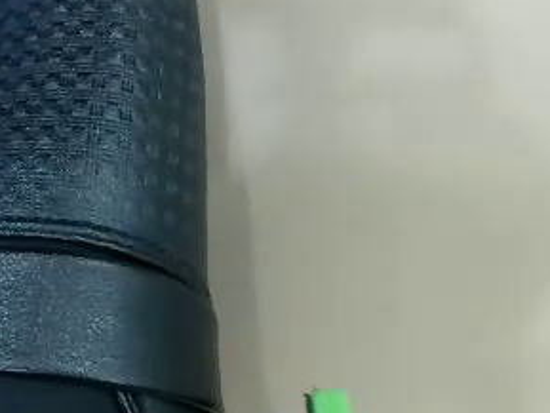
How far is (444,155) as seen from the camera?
19.4cm

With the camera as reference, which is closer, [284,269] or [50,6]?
[50,6]

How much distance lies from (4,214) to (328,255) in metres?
0.103

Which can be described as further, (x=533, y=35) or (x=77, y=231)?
(x=533, y=35)

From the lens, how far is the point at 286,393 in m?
0.208

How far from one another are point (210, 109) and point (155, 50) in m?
0.048

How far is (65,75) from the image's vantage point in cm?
13.2

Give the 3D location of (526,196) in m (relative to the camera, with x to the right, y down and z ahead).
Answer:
(0.076, -0.003, 0.199)

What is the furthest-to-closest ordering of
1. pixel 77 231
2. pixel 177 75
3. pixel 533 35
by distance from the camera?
pixel 533 35 > pixel 177 75 > pixel 77 231

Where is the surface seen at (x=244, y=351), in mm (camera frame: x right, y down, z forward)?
(-9, 43, 204)

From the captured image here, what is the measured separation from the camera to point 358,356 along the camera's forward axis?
0.677 feet

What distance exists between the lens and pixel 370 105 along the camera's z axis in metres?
0.190

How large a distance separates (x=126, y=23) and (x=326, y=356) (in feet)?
0.384

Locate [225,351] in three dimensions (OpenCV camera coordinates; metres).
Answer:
(-0.014, 0.043, 0.204)

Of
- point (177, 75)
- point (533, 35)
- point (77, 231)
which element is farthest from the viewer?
point (533, 35)

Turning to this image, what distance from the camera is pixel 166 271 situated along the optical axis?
127mm

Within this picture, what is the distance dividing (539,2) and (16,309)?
0.532 ft

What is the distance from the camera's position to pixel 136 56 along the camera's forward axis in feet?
0.454

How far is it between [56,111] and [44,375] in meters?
0.052

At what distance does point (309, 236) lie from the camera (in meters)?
0.197

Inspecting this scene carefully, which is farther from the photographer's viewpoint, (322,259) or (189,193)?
(322,259)

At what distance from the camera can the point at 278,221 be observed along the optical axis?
19.6 centimetres

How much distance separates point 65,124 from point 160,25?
31 millimetres
